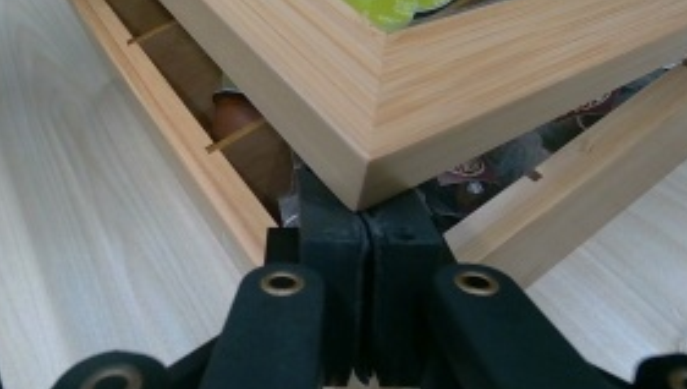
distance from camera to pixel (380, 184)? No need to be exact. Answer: Approximately 8 cm.
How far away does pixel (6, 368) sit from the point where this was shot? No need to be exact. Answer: Approximately 21 cm.
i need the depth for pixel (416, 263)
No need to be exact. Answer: Approximately 8 cm.
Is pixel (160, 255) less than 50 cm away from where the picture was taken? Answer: Yep.
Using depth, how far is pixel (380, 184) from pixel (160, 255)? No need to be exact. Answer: Approximately 18 cm.
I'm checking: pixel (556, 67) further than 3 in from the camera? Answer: Yep.
